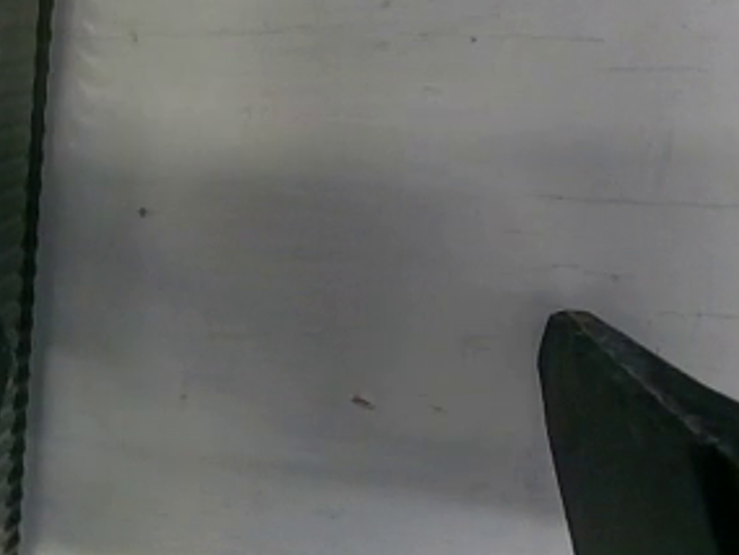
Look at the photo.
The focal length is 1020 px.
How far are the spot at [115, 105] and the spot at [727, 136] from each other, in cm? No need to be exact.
9 centimeters
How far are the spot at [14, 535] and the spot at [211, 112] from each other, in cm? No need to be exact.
10 centimeters
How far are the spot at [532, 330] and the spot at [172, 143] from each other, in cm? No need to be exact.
6 centimeters
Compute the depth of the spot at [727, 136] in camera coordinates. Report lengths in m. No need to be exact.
0.14 meters
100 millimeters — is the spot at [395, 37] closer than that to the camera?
No
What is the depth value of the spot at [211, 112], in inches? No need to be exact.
6 inches
